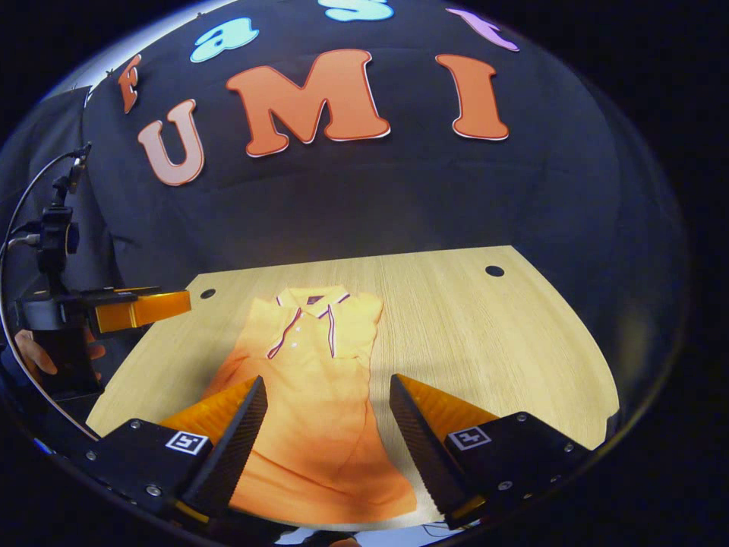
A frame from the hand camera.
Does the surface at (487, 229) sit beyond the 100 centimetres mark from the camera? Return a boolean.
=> False
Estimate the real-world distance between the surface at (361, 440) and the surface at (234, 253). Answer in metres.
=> 0.696 metres.
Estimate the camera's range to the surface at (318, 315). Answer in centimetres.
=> 49.7 centimetres.
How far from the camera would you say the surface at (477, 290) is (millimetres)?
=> 537 millimetres.
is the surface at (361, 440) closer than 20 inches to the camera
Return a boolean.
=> True
